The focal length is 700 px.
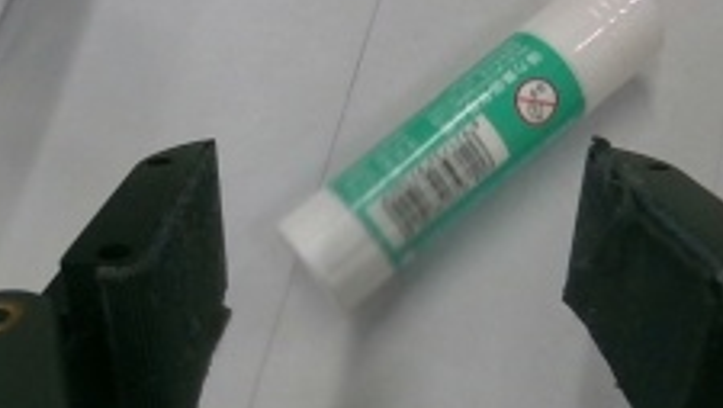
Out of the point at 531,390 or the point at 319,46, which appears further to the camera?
the point at 319,46

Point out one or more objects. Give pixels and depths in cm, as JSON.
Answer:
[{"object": "glue stick", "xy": [470, 136], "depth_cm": 14.9}]

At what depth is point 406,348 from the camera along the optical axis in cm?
15.9

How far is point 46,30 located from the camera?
197 millimetres

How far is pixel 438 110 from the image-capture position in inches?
6.02

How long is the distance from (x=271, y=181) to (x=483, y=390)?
0.237 feet

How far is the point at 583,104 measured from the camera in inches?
6.20

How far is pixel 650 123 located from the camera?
174 mm

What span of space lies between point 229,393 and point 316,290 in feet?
0.103

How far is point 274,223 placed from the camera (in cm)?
17.2

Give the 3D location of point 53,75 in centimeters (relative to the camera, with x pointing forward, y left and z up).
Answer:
(19.2, 8.4, 3.5)

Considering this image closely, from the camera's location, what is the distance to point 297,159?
0.582 ft

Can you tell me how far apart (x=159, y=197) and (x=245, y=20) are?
123 mm

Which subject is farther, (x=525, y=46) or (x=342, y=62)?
(x=342, y=62)

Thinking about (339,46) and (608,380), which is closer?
(608,380)

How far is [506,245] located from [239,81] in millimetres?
81

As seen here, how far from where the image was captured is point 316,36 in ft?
0.622

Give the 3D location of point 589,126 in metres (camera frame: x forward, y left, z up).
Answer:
(0.175, -0.056, 0.019)
